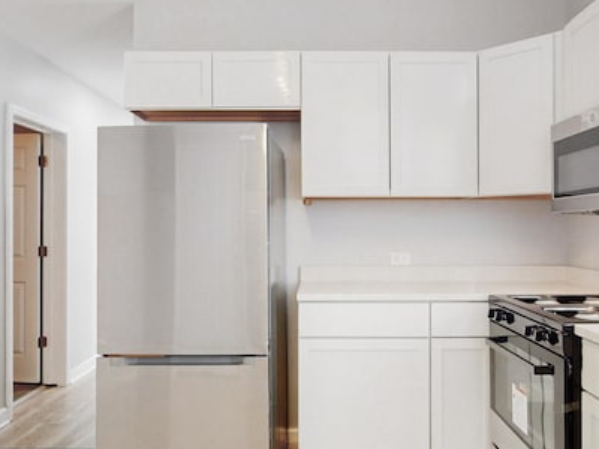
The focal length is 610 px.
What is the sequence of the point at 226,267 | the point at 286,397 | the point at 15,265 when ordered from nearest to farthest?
the point at 226,267 < the point at 286,397 < the point at 15,265

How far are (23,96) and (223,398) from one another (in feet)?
8.73

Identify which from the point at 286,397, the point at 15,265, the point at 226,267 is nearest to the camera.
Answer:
the point at 226,267

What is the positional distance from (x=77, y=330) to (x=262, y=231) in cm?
308

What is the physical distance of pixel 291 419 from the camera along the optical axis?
3320 mm

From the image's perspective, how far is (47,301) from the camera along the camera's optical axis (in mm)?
4739

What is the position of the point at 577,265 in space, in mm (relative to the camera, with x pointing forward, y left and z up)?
(3133, -1458, -216)

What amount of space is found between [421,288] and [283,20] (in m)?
1.63

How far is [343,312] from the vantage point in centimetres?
266

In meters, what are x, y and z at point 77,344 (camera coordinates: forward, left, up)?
(4.96, 1.80, -0.98)

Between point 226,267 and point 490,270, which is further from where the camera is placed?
point 490,270

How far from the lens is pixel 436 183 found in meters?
2.91

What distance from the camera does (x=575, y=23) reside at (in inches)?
96.3

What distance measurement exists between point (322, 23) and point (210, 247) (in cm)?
152

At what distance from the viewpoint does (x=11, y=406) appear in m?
3.80

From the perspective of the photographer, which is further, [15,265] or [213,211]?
[15,265]

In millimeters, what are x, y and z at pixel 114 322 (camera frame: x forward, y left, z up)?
(2551, 771, -410)

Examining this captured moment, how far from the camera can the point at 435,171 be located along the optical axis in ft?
9.54

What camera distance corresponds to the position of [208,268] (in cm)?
251

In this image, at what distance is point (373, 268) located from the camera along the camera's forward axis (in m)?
3.27

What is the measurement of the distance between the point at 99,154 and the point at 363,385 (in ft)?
4.92

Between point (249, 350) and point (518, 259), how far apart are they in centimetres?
163
